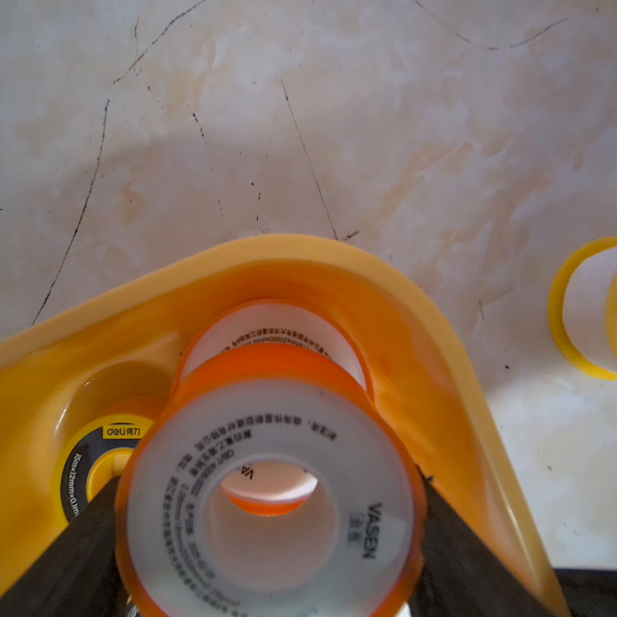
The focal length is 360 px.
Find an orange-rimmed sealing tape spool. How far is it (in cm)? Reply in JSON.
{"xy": [323, 564], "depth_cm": 8.3}
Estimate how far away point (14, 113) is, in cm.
14.5
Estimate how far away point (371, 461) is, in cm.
8.0
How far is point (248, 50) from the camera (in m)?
0.14
